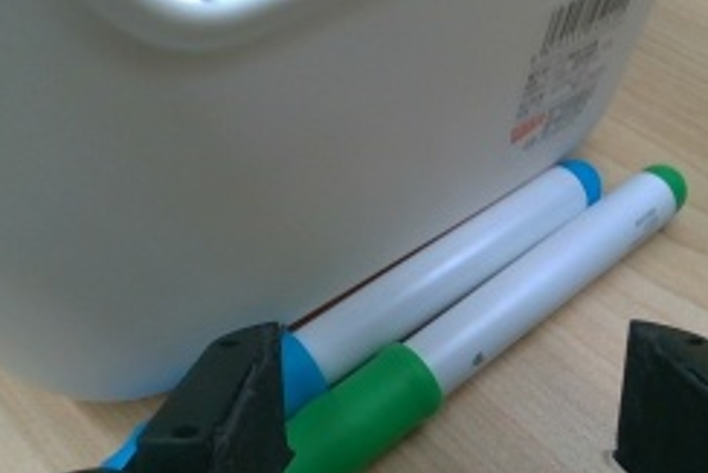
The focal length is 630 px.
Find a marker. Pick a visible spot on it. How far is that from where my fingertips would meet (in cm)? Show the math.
Where the fingertips would meet: pixel (449, 359), depth ≈ 11.2 cm
Marker: pixel (427, 282), depth ≈ 14.0 cm
Forward = object depth - fingertip depth = 14.0 - 11.2 = 2.8 cm
Right of the fingertips ≈ -0.2 cm
Down from the fingertips ≈ -1.5 cm
Distance = √(forward² + right² + down²) = √(2.8² + (-0.2)² + (-1.5)²) = 3.2 cm
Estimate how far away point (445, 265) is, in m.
0.143
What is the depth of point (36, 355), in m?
0.103
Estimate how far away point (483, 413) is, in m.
0.140
